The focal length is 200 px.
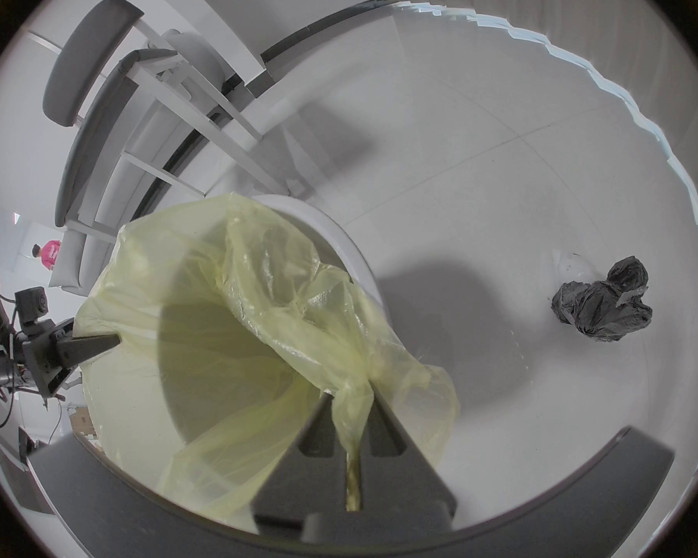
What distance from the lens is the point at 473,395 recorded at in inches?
9.64

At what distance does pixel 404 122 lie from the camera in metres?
0.394

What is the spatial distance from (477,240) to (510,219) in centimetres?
7.3

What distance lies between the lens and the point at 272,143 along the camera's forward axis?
571 mm

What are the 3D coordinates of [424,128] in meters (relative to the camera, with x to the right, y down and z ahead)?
(0.170, -0.335, 0.369)

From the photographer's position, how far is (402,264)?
13.00 inches

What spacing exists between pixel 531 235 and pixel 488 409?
28.3cm

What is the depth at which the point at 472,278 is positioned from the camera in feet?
0.928

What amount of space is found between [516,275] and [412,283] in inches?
6.68

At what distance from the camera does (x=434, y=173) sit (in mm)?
341

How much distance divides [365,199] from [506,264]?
280 mm

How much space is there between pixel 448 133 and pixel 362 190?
0.233 meters

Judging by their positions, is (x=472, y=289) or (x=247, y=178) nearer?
(x=472, y=289)

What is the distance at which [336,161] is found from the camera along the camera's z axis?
439 mm

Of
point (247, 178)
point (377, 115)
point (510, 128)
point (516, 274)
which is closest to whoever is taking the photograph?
point (516, 274)

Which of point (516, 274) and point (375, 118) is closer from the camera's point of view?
point (516, 274)

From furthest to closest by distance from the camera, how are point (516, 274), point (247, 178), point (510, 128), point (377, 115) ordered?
point (247, 178) > point (377, 115) > point (510, 128) > point (516, 274)

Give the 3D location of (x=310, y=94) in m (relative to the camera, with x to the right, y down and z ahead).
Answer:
(-0.146, -0.688, 0.580)

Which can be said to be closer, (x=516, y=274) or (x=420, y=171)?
(x=516, y=274)

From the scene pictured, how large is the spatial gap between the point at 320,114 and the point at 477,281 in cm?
63.6

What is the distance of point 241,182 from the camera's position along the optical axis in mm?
581

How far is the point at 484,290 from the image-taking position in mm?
272

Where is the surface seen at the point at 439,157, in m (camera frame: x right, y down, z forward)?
(0.181, -0.241, 0.343)
